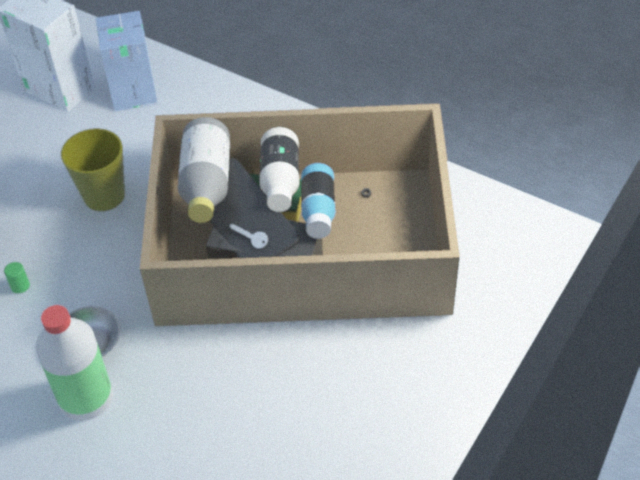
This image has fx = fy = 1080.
1. depth of the box near (48, 50)
From the look of it, the box near (48, 50) is 1.53 meters from the camera.
2. The bottle near (279, 167) from the surface at (224, 359), distance?
The bottle near (279, 167) and the surface at (224, 359) are 0.25 meters apart.
3. How much is the distance from the cylinder near (16, 277) to the surface at (454, 146)?
The actual distance between the cylinder near (16, 277) and the surface at (454, 146) is close to 1.58 meters.
4. ok so the surface at (178, 455) and the surface at (454, 146), which one is further away from the camera in this shot
Comparing the surface at (454, 146) and the surface at (178, 455), the more distant object is the surface at (454, 146).
5. The cylinder near (16, 277) is how far from the camera?
The distance between the lens and the cylinder near (16, 277) is 1.38 meters.
6. Give me the range from the camera to the surface at (402, 270).
The range from the camera to the surface at (402, 270) is 1.29 meters.
7. is the bottle near (279, 167) further away than 2.7 meters from cam
Write 1 for yes and 0 for no.
0
